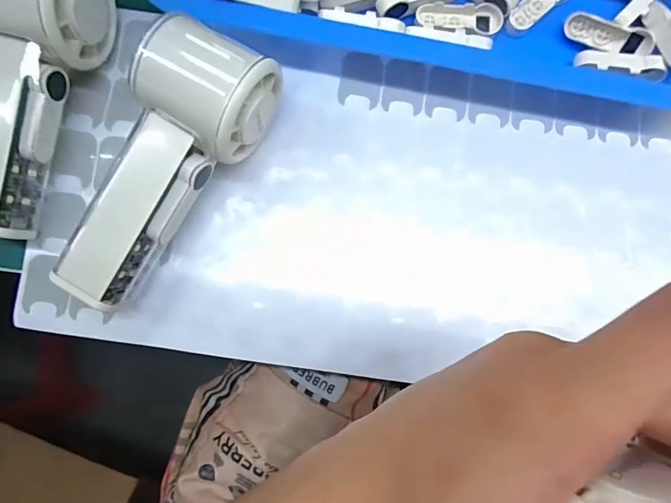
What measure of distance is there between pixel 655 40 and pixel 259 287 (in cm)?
26.8

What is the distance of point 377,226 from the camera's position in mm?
254

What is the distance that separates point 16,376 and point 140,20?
29.57 inches

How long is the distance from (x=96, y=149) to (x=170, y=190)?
2.66 inches

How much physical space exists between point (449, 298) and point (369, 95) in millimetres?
129

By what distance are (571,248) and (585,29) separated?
13.0cm

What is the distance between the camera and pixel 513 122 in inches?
10.27

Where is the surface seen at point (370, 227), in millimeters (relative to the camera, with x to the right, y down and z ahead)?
(20, -14, 254)

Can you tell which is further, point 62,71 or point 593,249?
point 593,249

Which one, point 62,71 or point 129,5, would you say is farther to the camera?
point 129,5

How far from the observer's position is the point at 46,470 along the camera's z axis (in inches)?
33.39

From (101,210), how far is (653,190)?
1.026 ft

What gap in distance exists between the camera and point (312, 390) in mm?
327

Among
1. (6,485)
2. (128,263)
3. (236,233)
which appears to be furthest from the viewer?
(6,485)

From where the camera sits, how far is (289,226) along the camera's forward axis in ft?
0.83

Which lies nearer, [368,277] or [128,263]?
[128,263]

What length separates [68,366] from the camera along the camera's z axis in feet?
2.94

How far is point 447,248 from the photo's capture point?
0.25 m

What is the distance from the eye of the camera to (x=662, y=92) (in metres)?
0.23

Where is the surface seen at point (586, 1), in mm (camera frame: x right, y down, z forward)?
(154, -153, 267)

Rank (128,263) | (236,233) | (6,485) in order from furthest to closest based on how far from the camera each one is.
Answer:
(6,485) → (236,233) → (128,263)

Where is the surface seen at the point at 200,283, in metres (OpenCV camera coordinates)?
(-0.078, 0.019, 0.248)

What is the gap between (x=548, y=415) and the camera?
0.10 m
